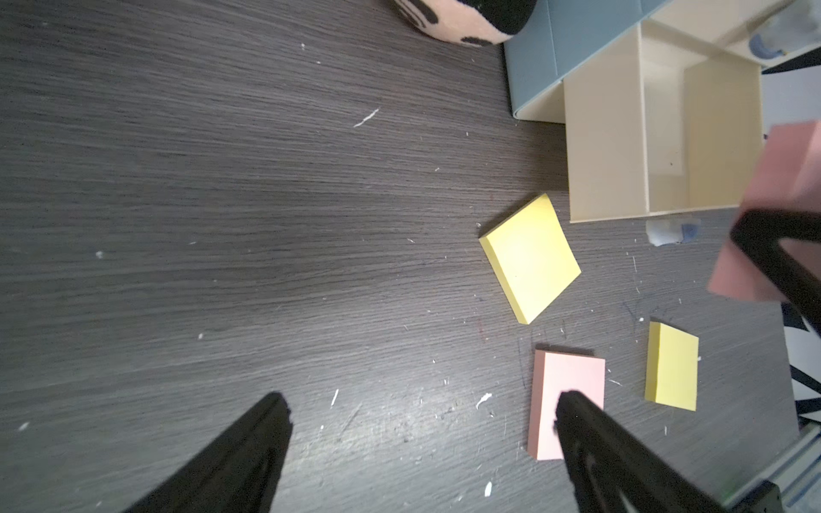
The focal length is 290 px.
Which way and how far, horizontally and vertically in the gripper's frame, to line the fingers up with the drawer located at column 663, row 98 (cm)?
Right by 22.1 cm, up by 8.3 cm.

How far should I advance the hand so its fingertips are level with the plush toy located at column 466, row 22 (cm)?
16.1 cm.

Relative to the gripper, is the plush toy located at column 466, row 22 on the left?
No.

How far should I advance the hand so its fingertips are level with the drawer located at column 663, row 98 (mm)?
222 mm.

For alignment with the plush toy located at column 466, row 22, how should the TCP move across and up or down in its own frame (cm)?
Right by 3.1 cm, up by 12.5 cm.

